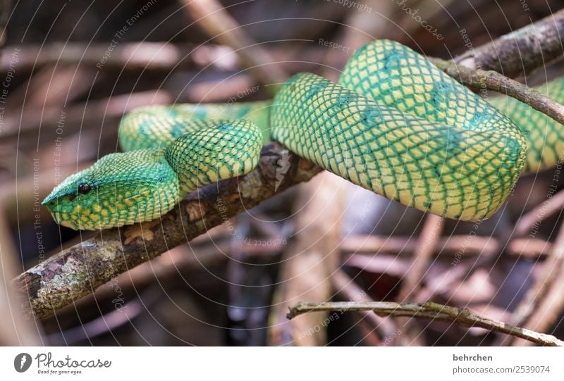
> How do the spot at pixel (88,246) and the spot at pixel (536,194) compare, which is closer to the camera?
spot at pixel (88,246)
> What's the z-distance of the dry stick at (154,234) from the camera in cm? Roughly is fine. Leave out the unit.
24
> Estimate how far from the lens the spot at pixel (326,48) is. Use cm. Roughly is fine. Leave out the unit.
31
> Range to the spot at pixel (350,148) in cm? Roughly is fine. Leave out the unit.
23
